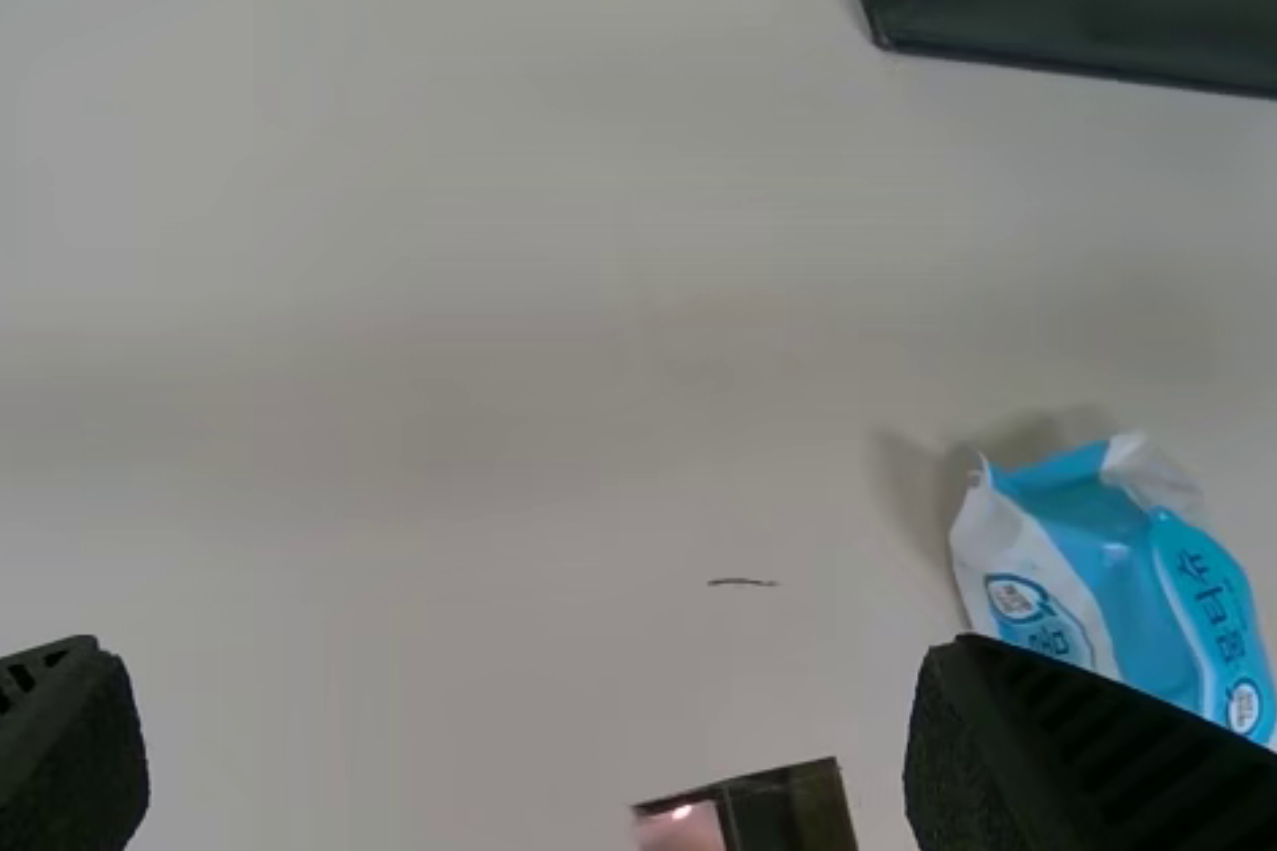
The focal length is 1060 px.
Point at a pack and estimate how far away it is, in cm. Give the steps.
Pixel: (1127, 592)
Edges: (964, 496), (1255, 612)
Apparent size = sqrt((1255 - 964)^2 + (612 - 496)^2) = 313 px
True size ≈ 8.8 cm
Depth = focal length * true size / apparent size = 1060 * 8.8 / 313 = 29.8 cm
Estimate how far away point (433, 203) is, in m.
0.30
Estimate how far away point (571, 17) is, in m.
0.34
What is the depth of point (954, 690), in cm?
10.4
